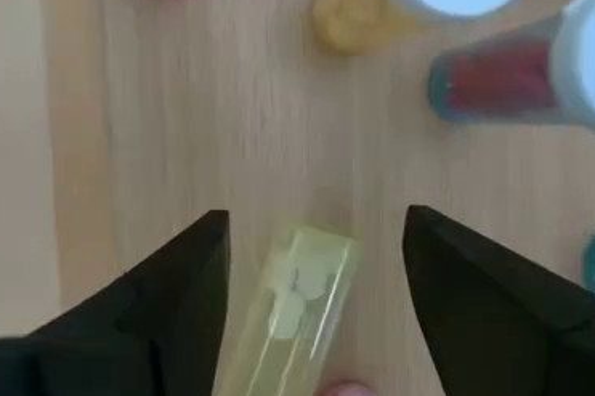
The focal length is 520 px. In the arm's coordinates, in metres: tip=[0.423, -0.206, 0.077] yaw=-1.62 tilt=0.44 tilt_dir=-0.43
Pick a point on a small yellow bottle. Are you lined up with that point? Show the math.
Small yellow bottle: at (297, 308)
Going straight down, the gripper lands at: (286, 216)
Offset right in the image ≈ 0.004 m
Offset up in the image ≈ -0.026 m
Image right, in the arm's axes = (cos(yaw), sin(yaw)) = (cos(-1.62), sin(-1.62)) = (-0.049, -0.999)
Image up, in the arm's axes = (-sin(yaw), cos(yaw)) = (0.999, -0.049)
Move = offset right × image right + offset up × image up = 0.004 × (-0.049, -0.999) + (-0.026) × (0.999, -0.049) = (-0.026, -0.003) m
New position = tip + move = (0.423, -0.206) + (-0.026, -0.003) = (0.397, -0.209) m
Length of the move = √((-0.026)² + (-0.003)²) = 0.026 m
Lined up (within 0.02 m)? 0.026 ≥ 0.02, so no
